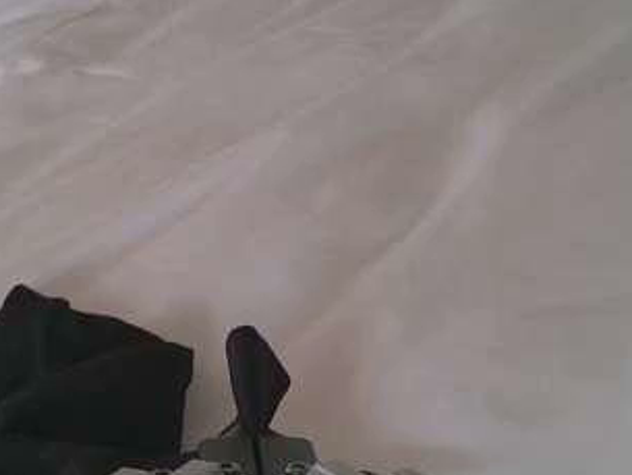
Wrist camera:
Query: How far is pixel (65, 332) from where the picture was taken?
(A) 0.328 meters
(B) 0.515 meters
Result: (A)
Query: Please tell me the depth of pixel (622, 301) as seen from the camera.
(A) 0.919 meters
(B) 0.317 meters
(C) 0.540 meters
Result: (B)
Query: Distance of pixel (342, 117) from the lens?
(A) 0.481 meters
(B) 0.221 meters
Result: (A)
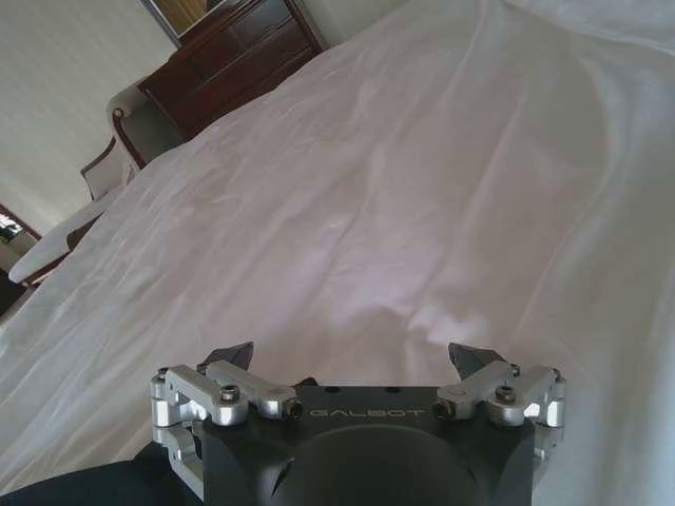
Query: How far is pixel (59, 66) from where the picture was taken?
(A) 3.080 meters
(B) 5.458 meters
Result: (A)
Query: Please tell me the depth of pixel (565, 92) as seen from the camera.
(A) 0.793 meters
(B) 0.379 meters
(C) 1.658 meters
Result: (B)
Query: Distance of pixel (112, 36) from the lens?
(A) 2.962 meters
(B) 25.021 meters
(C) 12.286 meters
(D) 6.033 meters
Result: (A)
